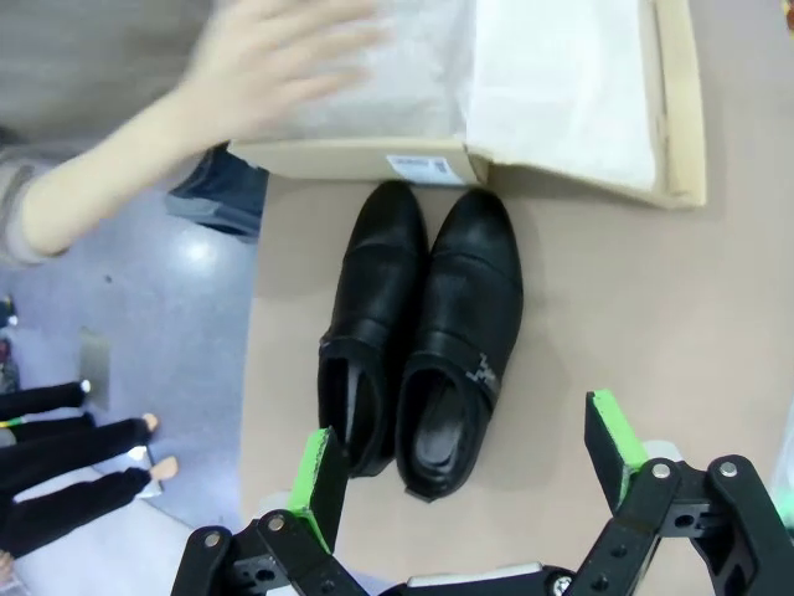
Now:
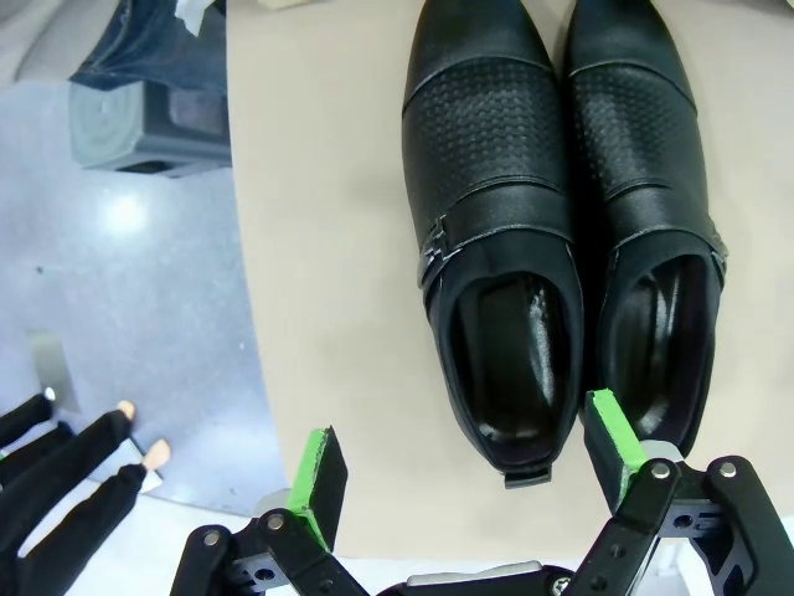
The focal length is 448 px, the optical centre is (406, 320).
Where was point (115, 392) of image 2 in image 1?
[145, 405]
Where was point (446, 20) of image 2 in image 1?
[371, 215]
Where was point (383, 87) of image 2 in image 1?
[342, 244]
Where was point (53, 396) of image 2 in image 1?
[88, 389]
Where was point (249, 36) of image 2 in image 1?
[280, 192]
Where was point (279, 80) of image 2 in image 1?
[290, 225]
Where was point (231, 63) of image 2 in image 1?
[267, 206]
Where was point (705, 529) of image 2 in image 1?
on the gripper
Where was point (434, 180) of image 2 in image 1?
[338, 307]
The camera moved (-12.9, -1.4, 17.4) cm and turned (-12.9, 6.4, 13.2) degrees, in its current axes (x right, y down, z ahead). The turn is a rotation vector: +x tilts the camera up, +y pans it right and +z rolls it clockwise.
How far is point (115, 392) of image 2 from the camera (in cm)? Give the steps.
In image 1: (145, 405)
Lens distortion: too large to triangulate
Depth ≈ 148.6 cm
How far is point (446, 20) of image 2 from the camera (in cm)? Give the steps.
In image 1: (371, 215)
Lens distortion: too large to triangulate
Depth ≈ 19.9 cm
